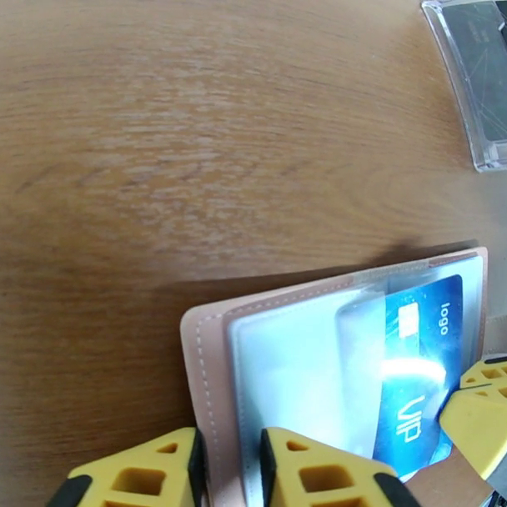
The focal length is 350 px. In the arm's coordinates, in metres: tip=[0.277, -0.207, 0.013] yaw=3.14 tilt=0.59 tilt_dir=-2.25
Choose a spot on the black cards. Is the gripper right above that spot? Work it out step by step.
Black cards: at (498, 87)
Going straight down, the gripper lands at: (247, 435)
Error right in the image ≈ 0.144 m
Error up in the image ≈ 0.141 m
Image right, in the arm's axes = (cos(yaw), sin(yaw)) = (cos(3.14), sin(3.14)) = (-1.000, 0.002)
Image up, in the arm's axes = (-sin(yaw), cos(yaw)) = (-0.002, -1.000)
Move = error right · image right + error up · image up = 0.144 · (-1.000, 0.002) + 0.141 · (-0.002, -1.000) = (-0.144, -0.141) m
Target = tip + move = (0.277, -0.207) + (-0.144, -0.141) = (0.133, -0.348) m
Length of the move = √((-0.144)² + (-0.141)²) = 0.202 m
Lined up (within 0.02 m)? 0.202 ≥ 0.02, so no
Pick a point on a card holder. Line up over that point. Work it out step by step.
Card holder: at (208, 368)
Going straight down, the gripper lands at: (247, 435)
Error right in the image ≈ -0.012 m
Error up in the image ≈ 0.023 m
Image right, in the arm's axes = (cos(yaw), sin(yaw)) = (cos(3.14), sin(3.14)) = (-1.000, 0.002)
Image up, in the arm's axes = (-sin(yaw), cos(yaw)) = (-0.002, -1.000)
Move = error right · image right + error up · image up = -0.012 · (-1.000, 0.002) + 0.023 · (-0.002, -1.000) = (0.012, -0.023) m
Target = tip + move = (0.277, -0.207) + (0.012, -0.023) = (0.289, -0.230) m
Length of the move = √(0.012² + (-0.023)²) = 0.026 m
Lined up already (within 0.02 m)? 0.026 ≥ 0.02, so no
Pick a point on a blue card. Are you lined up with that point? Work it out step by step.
Blue card: at (419, 359)
Going straight down, the gripper lands at: (247, 435)
Error right in the image ≈ 0.060 m
Error up in the image ≈ 0.015 m
Image right, in the arm's axes = (cos(yaw), sin(yaw)) = (cos(3.14), sin(3.14)) = (-1.000, 0.002)
Image up, in the arm's axes = (-sin(yaw), cos(yaw)) = (-0.002, -1.000)
Move = error right · image right + error up · image up = 0.060 · (-1.000, 0.002) + 0.015 · (-0.002, -1.000) = (-0.060, -0.015) m
Target = tip + move = (0.277, -0.207) + (-0.060, -0.015) = (0.217, -0.222) m
Length of the move = √((-0.060)² + (-0.015)²) = 0.062 m
Lined up (within 0.02 m)? 0.062 ≥ 0.02, so no
